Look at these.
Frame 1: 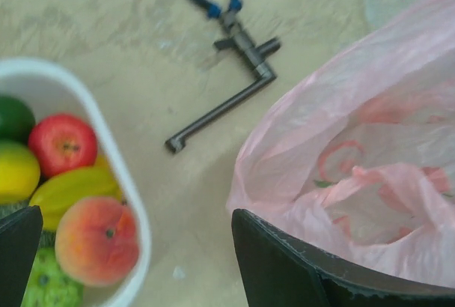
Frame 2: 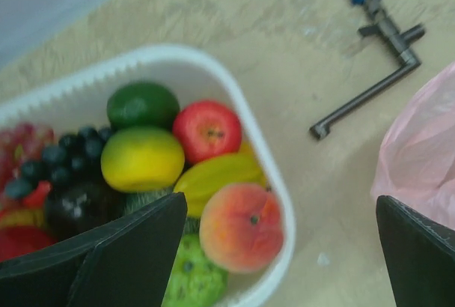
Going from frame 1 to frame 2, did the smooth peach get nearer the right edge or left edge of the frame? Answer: Right edge.
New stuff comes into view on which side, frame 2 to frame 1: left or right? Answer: Right.
